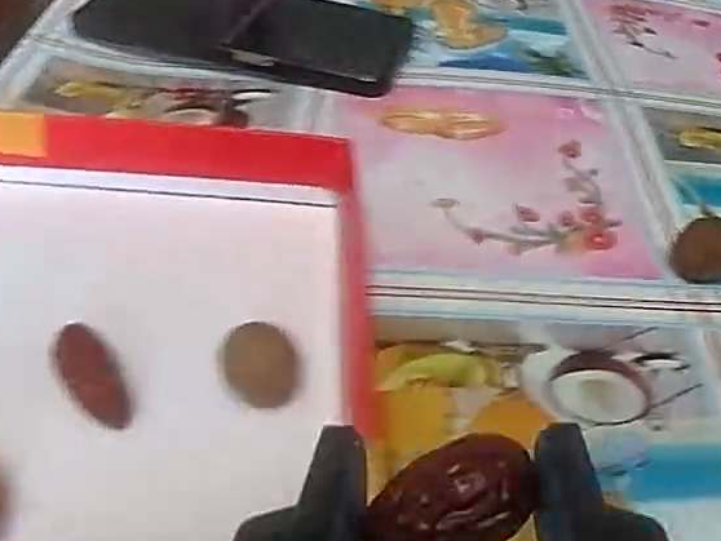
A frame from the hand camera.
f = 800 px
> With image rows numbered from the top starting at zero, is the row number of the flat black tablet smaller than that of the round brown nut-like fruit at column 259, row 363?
yes
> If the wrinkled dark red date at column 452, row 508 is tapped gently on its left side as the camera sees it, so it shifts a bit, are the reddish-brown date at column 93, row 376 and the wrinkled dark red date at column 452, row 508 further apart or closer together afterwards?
further apart
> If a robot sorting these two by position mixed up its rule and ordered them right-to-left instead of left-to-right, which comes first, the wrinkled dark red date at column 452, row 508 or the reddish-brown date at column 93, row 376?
the wrinkled dark red date
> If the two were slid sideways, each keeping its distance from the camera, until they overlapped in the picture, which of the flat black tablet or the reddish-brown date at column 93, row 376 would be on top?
the reddish-brown date
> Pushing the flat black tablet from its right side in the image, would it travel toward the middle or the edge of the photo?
the edge
